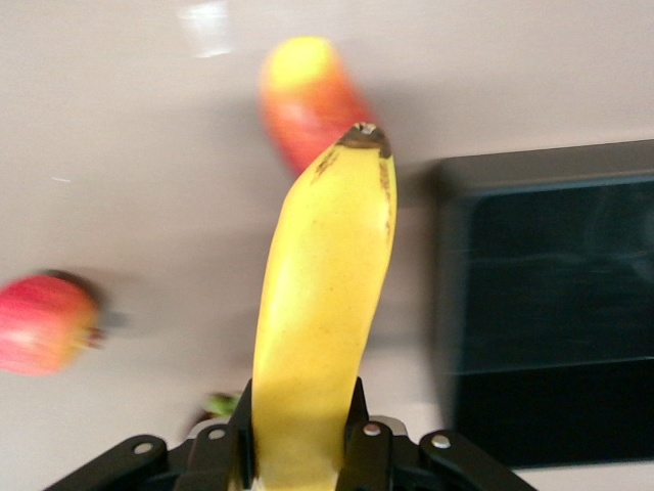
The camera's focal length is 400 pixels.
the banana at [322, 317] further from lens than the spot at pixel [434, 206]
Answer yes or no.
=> no
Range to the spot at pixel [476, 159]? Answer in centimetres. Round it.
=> 29 centimetres
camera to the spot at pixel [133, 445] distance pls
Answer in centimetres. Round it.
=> 11 centimetres
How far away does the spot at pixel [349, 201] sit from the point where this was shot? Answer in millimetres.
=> 108 millimetres
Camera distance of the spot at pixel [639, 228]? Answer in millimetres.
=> 330 millimetres
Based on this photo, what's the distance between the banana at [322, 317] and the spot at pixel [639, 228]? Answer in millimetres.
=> 343 millimetres
